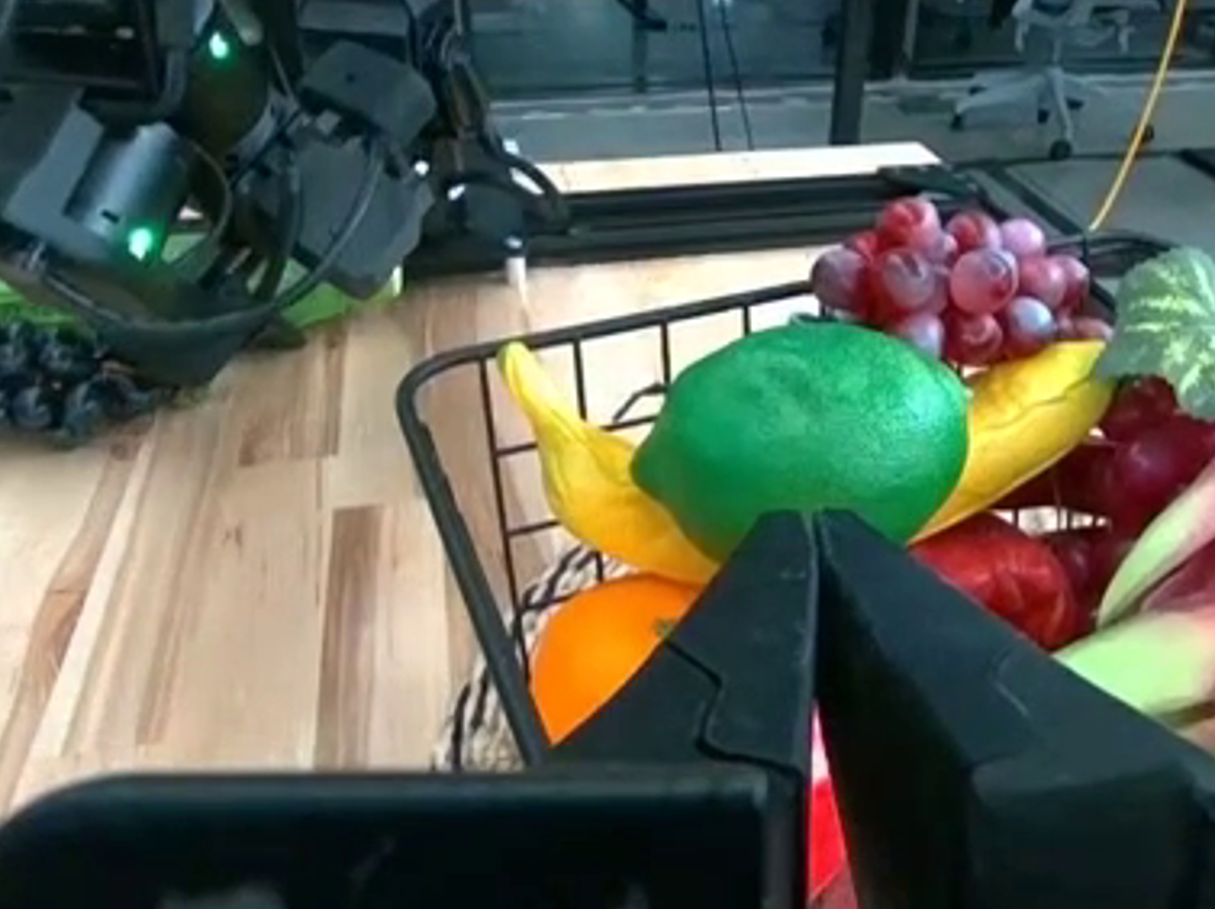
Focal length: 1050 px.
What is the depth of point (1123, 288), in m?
0.32
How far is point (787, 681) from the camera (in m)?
0.07
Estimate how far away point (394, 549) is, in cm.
41.6
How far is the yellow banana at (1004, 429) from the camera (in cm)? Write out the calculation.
Real size: about 3.1 cm
Endpoints: (974, 385), (1033, 473)
Size in pixels = sqrt((1033 - 974)^2 + (473 - 385)^2) = 106 px
Distance from the camera = focal length * real size / size in pixels = 1050 * 3.1 / 106 = 30.7 cm
